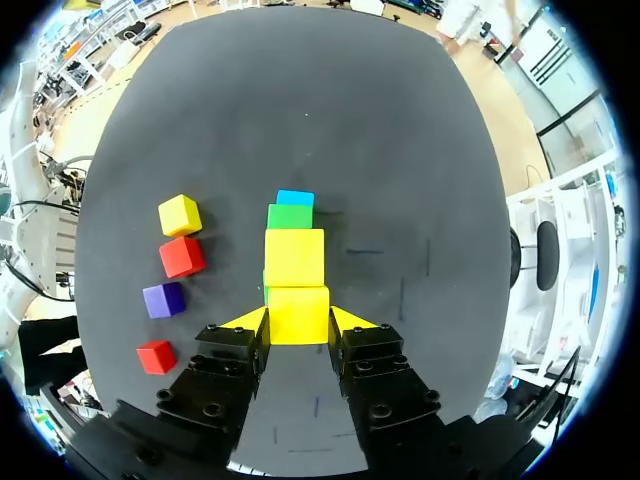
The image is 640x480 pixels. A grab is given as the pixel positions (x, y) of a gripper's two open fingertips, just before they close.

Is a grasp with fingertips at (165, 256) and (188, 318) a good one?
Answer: No

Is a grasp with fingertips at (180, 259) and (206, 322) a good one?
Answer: No

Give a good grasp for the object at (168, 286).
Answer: [[160, 268], [181, 329]]

